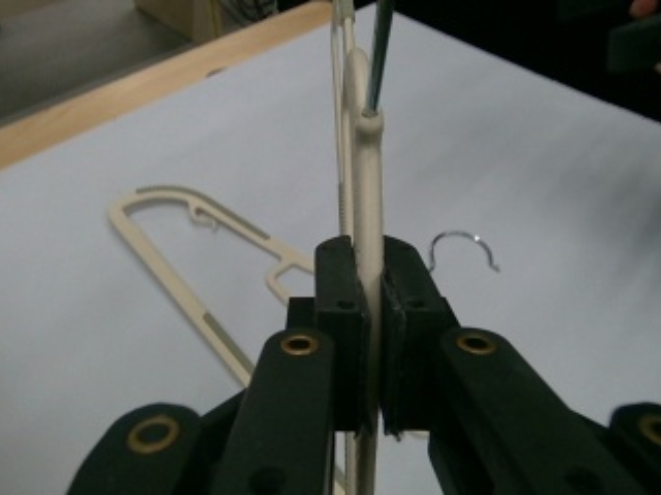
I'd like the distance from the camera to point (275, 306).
Maybe 311 mm.
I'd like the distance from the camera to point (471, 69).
Maybe 521 mm.
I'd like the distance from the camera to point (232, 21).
Maybe 1725 mm.
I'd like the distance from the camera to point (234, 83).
Maybe 482 mm.
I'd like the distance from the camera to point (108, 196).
Maybe 370 mm.
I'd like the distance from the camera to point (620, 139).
Maybe 446 mm.
